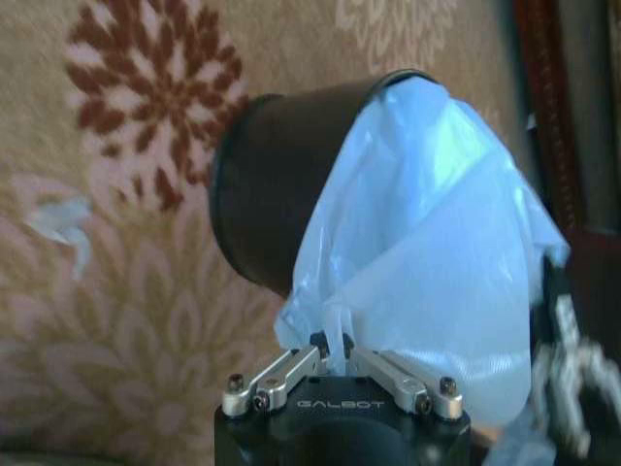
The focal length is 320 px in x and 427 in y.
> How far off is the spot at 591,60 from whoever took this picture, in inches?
28 in.
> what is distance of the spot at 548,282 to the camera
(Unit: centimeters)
27 cm.
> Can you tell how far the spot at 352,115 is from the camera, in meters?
0.25 m.
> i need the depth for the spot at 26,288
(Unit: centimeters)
33 cm.
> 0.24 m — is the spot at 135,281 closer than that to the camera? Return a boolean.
False
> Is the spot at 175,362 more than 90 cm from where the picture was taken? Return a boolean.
False
